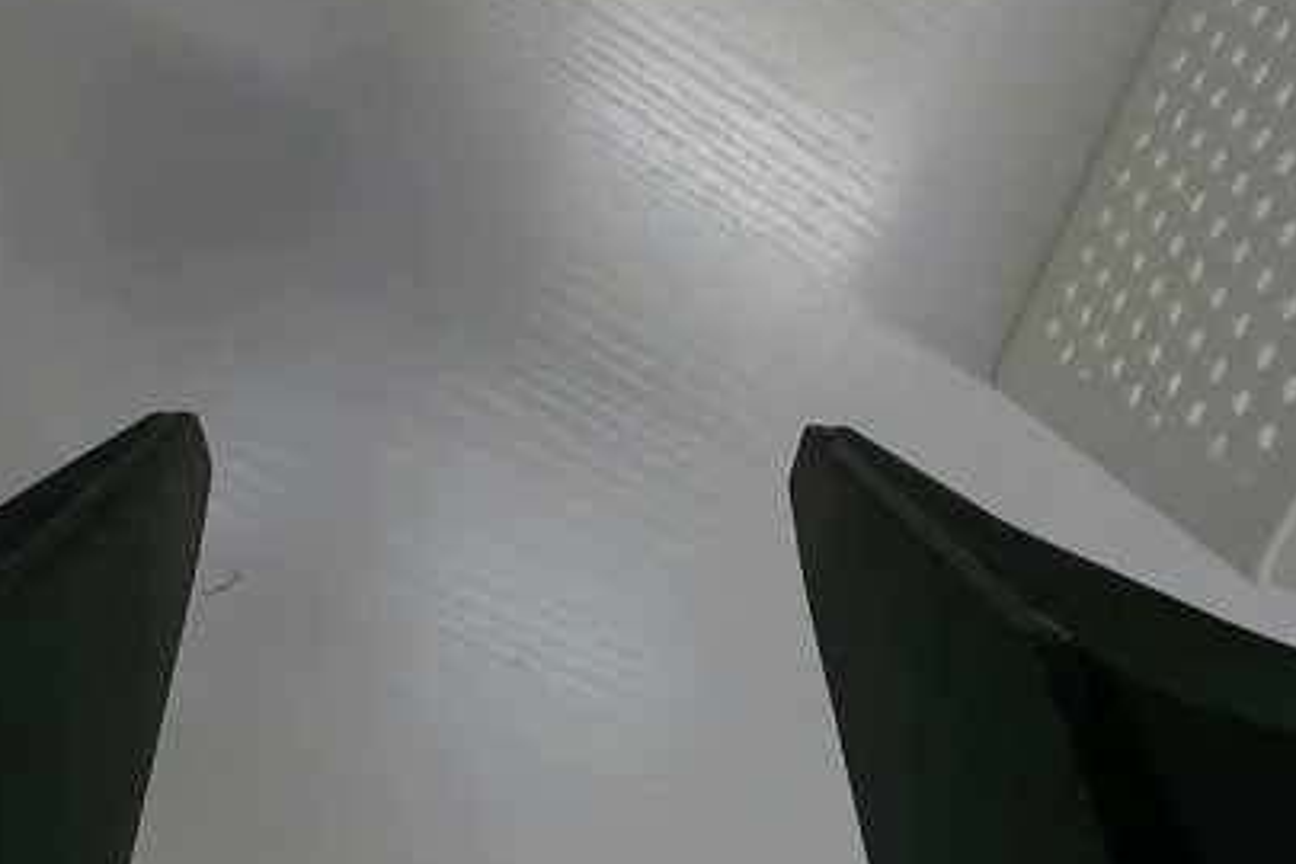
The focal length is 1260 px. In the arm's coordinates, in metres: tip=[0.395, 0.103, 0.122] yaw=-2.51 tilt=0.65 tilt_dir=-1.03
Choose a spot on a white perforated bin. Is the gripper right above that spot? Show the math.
White perforated bin: at (1268, 328)
Going straight down, the gripper lands at: (454, 248)
Gap right in the image ≈ 0.141 m
Gap up in the image ≈ -0.003 m
Image right, in the arm's axes = (cos(yaw), sin(yaw)) = (cos(-2.51), sin(-2.51)) = (-0.807, -0.590)
Image up, in the arm's axes = (-sin(yaw), cos(yaw)) = (0.590, -0.807)
Move = gap right × image right + gap up × image up = 0.141 × (-0.807, -0.590) + (-0.003) × (0.590, -0.807) = (-0.116, -0.081) m
Goal = tip + move = (0.395, 0.103) + (-0.116, -0.081) = (0.279, 0.022) m
Length of the move = √((-0.116)² + (-0.081)²) = 0.141 m
Lined up (within 0.02 m)? 0.141 ≥ 0.02, so no
